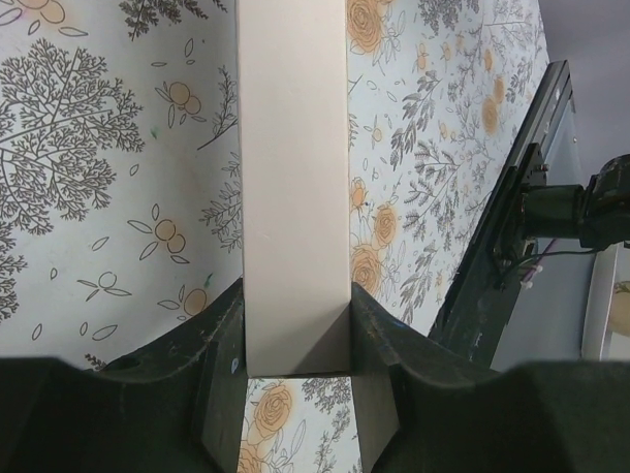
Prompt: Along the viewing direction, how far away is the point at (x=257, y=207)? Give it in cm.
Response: 11.7cm

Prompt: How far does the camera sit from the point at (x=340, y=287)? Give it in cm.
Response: 12.0cm

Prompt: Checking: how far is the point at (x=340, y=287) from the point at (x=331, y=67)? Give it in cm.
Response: 6.4cm

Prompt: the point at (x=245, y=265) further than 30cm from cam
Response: no

